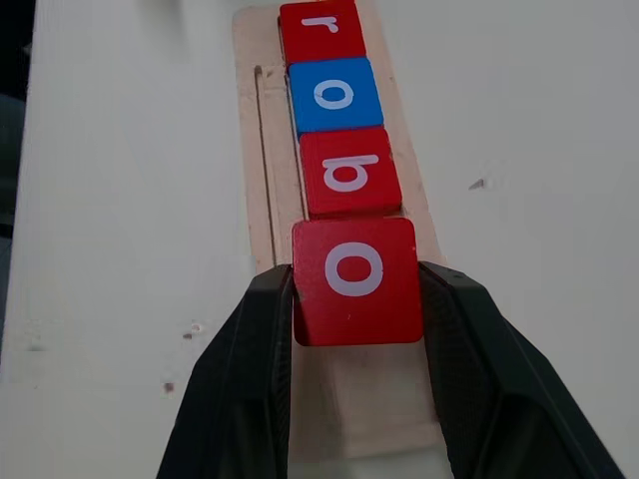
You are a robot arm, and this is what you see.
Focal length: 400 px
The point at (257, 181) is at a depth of 139mm.
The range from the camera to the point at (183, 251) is 136mm.
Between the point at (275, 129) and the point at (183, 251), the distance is 55mm.
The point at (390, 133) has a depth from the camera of 146mm.
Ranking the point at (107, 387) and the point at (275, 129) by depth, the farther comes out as the point at (275, 129).
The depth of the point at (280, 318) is 73mm.
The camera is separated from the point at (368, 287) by 94mm.
